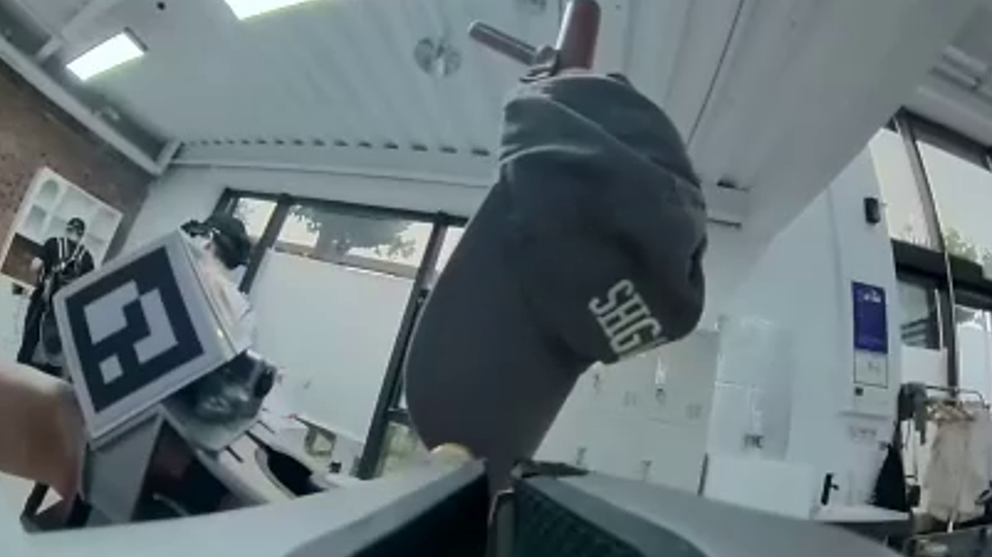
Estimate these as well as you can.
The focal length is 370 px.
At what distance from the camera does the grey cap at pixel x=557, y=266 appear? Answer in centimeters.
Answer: 17.2 cm
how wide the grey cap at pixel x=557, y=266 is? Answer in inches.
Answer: 4.8 in
